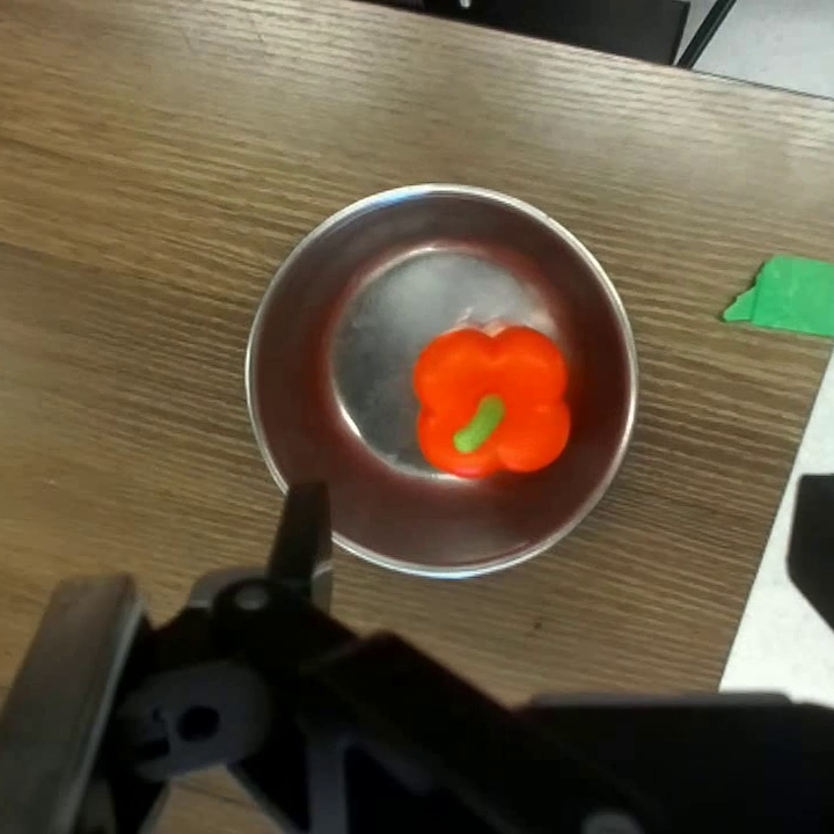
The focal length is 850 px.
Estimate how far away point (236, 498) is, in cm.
31.9
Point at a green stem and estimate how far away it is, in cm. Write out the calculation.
Location: (472, 436)
Opposite edges: (459, 451), (500, 399)
Apparent size = sqrt((500 - 459)**2 + (451 - 399)**2) = 66 px
Actual size ~ 2.1 cm
Distance = focal length * actual size / apparent size = 850 * 2.1 / 66 = 27.0 cm
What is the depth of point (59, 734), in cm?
8.8
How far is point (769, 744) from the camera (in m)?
0.09
